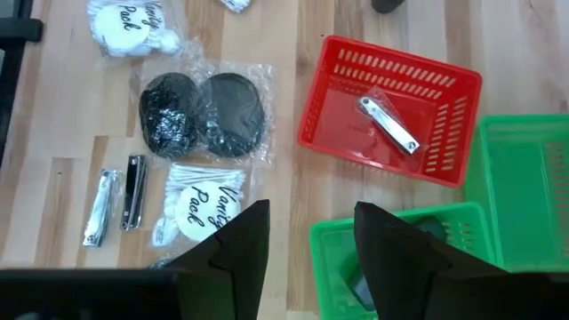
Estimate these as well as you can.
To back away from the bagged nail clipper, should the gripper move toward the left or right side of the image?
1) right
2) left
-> 2
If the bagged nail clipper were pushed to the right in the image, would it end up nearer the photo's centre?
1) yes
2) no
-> 2
